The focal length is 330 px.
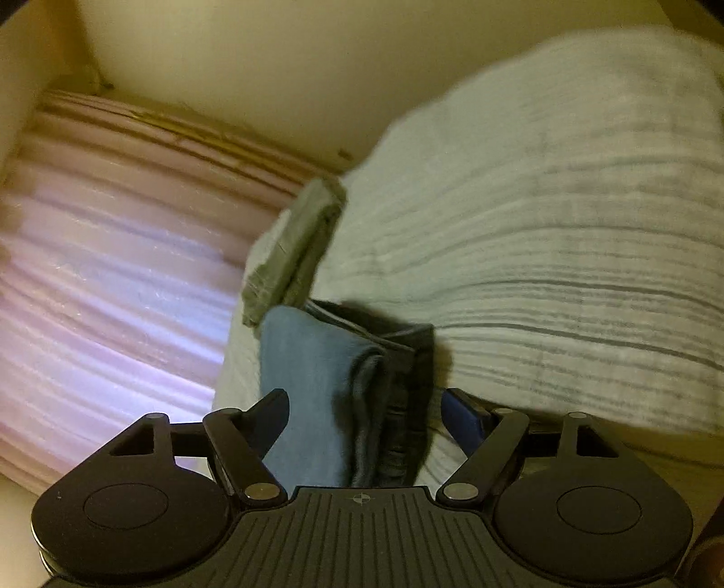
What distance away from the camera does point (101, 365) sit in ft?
5.140

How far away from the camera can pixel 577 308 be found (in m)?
0.120

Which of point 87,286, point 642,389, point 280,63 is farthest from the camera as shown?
point 87,286

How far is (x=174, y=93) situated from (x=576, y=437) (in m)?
2.428

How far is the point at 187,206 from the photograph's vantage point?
1.780m

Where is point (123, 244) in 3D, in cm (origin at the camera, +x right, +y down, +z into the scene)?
(-135.8, -43.1, 162.2)

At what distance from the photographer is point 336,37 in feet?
3.435

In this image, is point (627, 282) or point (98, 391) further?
point (98, 391)

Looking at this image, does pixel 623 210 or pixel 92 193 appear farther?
pixel 92 193

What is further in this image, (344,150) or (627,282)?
(344,150)

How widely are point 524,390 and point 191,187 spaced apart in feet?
6.995

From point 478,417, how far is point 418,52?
1425 millimetres

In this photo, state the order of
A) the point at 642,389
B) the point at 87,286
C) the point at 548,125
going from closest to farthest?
1. the point at 642,389
2. the point at 548,125
3. the point at 87,286

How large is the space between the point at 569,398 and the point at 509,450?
5.9cm

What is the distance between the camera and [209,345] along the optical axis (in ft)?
6.050

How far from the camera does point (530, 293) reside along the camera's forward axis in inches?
5.91

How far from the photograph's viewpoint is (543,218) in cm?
15.4

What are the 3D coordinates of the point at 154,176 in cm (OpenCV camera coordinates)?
(-123.1, -86.1, 167.8)

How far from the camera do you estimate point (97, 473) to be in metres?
0.052

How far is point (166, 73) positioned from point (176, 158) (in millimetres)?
578

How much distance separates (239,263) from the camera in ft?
6.380

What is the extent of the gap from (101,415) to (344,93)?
2.216 m

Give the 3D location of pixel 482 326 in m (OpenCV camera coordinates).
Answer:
(0.067, 0.004, 0.176)
